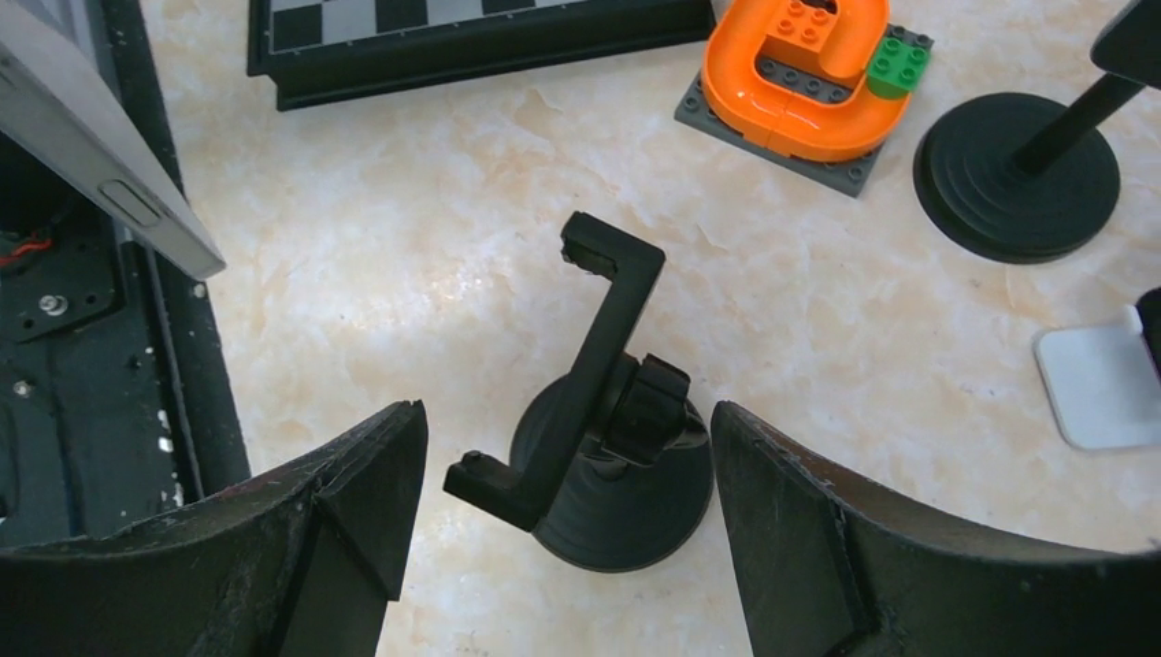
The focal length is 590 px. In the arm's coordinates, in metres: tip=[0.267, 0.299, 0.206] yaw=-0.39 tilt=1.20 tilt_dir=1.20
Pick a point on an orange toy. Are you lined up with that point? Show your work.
Orange toy: pixel (775, 28)
Going straight down, the gripper lands at: (565, 414)
Offset right in the picture ≈ 0.123 m
Offset up in the picture ≈ 0.275 m
Picture right, in the arm's axes = (cos(yaw), sin(yaw)) = (cos(-0.39), sin(-0.39)) = (0.925, -0.380)
Picture up, in the arm's axes = (-sin(yaw), cos(yaw)) = (0.380, 0.925)
Move = offset right × picture right + offset up × picture up = 0.123 × (0.925, -0.380) + 0.275 × (0.380, 0.925) = (0.218, 0.208) m
Target = tip + move = (0.267, 0.299) + (0.218, 0.208) = (0.485, 0.507) m
Length of the move = √(0.218² + 0.208²) = 0.301 m
Lined up (within 0.02 m)? 0.301 ≥ 0.02, so no
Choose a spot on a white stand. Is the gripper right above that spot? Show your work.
White stand: pixel (1102, 382)
Going straight down, the gripper lands at: (565, 414)
Offset right in the picture ≈ 0.285 m
Offset up in the picture ≈ 0.049 m
Picture right, in the arm's axes = (cos(yaw), sin(yaw)) = (cos(-0.39), sin(-0.39)) = (0.925, -0.380)
Picture up, in the arm's axes = (-sin(yaw), cos(yaw)) = (0.380, 0.925)
Move = offset right × picture right + offset up × picture up = 0.285 × (0.925, -0.380) + 0.049 × (0.380, 0.925) = (0.282, -0.063) m
Target = tip + move = (0.267, 0.299) + (0.282, -0.063) = (0.549, 0.236) m
Length of the move = √(0.282² + (-0.063)²) = 0.289 m
Lined up (within 0.02 m)? 0.289 ≥ 0.02, so no
